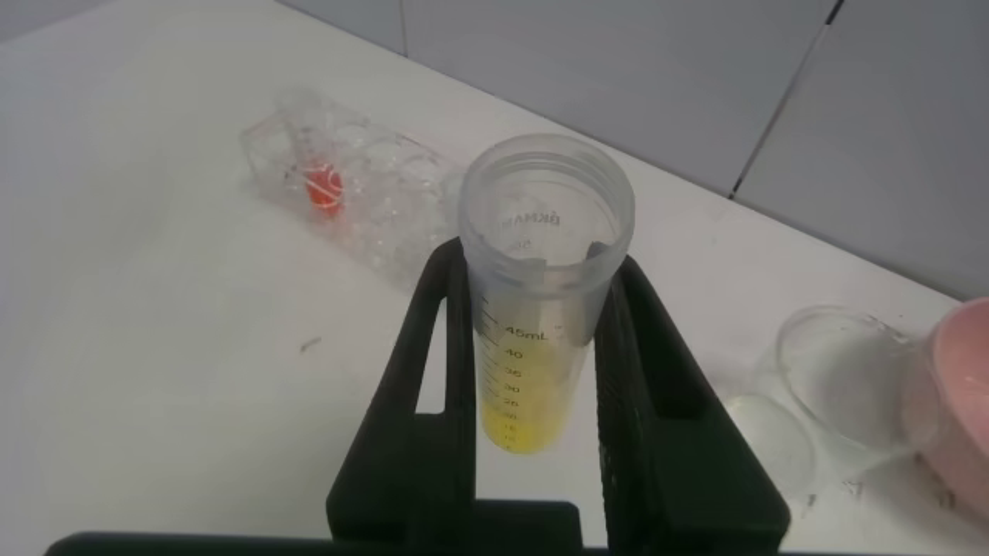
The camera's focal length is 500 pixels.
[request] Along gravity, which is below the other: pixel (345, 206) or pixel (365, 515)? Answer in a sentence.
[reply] It's pixel (345, 206).
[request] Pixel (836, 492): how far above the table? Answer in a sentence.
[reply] Its height is 0.000 meters.
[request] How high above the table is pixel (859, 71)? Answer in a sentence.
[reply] It's 0.141 meters up.
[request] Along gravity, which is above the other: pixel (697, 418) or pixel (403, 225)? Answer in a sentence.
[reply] Pixel (697, 418) is higher.
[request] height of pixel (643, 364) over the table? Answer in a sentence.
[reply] It's 0.247 meters up.
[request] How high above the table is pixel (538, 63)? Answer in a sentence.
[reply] It's 0.057 meters up.
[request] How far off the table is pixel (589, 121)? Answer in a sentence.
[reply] It's 0.018 meters up.
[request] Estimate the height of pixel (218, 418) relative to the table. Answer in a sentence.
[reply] It's 0.000 meters up.
